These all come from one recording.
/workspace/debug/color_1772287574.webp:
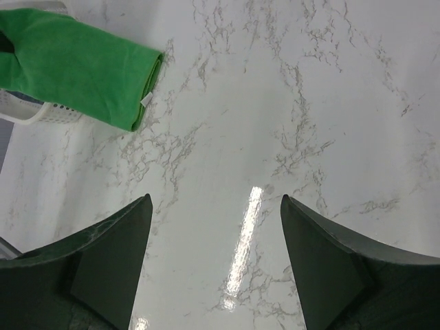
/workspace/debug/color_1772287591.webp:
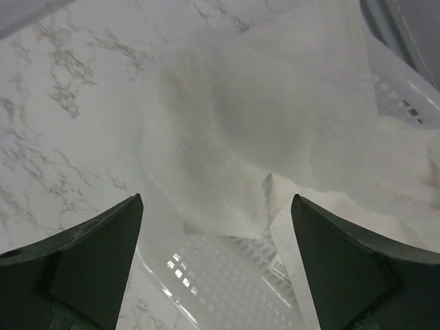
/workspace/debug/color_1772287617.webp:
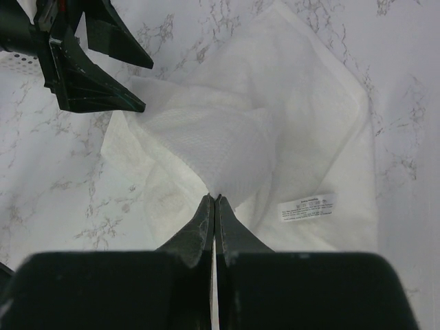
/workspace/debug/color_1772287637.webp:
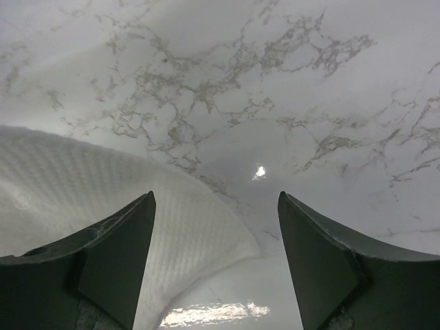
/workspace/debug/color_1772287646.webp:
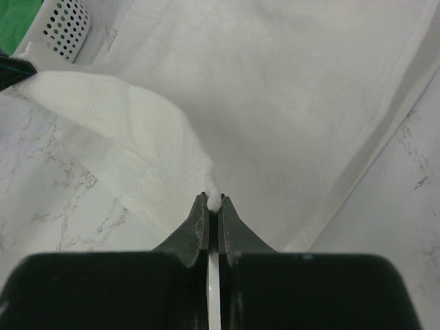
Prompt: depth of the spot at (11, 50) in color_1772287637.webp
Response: 365 millimeters or so.

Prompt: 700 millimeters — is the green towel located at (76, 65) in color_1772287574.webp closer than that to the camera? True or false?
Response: True

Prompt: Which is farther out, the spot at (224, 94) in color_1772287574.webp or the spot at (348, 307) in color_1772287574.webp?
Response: The spot at (224, 94) in color_1772287574.webp is more distant.

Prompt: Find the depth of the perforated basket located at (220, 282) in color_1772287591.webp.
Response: 326 millimeters or so.

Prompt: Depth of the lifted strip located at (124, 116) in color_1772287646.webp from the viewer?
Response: About 262 millimeters from the camera.

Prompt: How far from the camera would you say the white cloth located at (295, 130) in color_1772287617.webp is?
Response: 368 millimeters from the camera.

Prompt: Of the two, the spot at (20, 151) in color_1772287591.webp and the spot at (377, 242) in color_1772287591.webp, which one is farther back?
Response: The spot at (20, 151) in color_1772287591.webp, by depth.

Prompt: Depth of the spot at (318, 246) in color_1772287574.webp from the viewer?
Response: It's roughly 95 millimeters from the lens.

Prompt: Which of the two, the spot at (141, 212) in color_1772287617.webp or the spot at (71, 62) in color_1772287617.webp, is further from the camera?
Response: the spot at (141, 212) in color_1772287617.webp

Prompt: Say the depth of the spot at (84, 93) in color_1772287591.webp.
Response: It's about 341 millimeters away.

